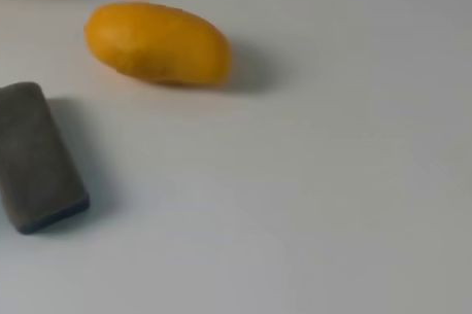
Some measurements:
Horizontally, the eraser located at (x=31, y=163) is offset from the gripper to the left.
The z-distance from the camera to the eraser located at (x=31, y=163) is 42.0 cm.
